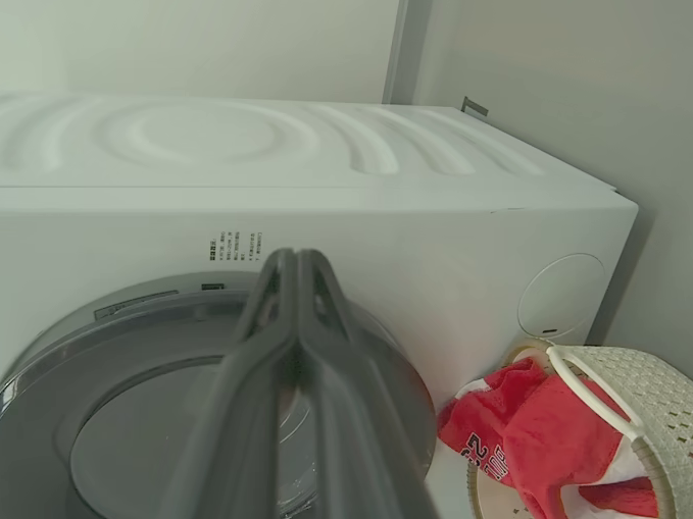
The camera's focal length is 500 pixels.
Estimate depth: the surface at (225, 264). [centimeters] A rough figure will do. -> around 42 centimeters
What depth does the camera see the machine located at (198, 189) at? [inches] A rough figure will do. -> around 17 inches
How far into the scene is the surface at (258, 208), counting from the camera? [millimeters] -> around 409 millimeters
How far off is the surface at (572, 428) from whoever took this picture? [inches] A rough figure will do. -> around 20 inches
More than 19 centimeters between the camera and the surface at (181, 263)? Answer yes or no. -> yes
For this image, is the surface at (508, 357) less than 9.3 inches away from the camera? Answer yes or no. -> no
